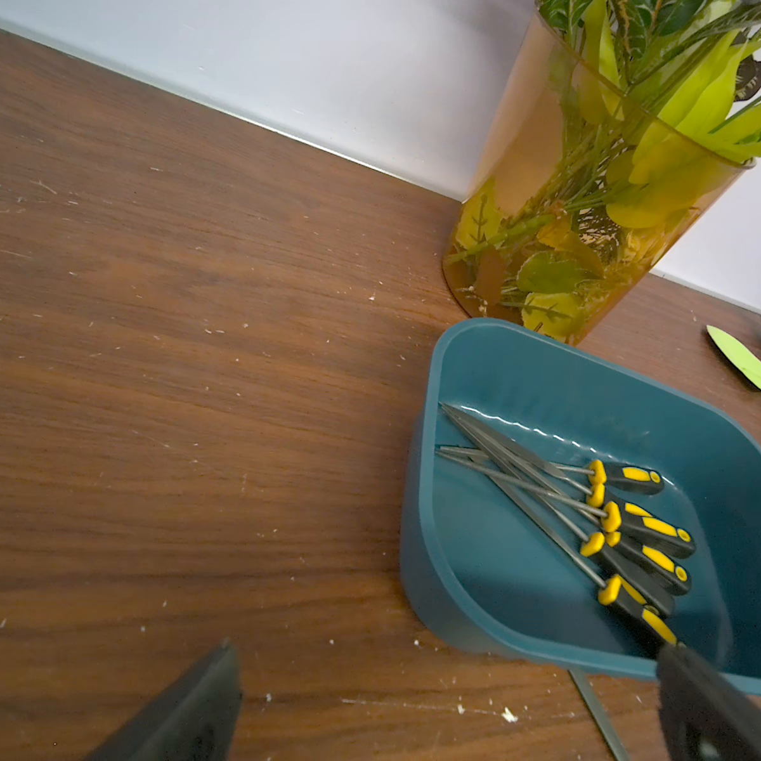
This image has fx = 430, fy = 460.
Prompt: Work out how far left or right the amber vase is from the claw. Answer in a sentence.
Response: For the fingers to line up with the amber vase, the hand should shift 9.4 centimetres right.

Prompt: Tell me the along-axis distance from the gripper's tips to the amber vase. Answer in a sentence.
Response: In the pointing direction, the distance still to close between the jaws and the amber vase is 23.8 centimetres.

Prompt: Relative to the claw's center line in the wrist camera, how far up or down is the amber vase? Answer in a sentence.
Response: In the gripper's frame, the amber vase sits relative to its pointing line, up or down, at 8.4 centimetres up.

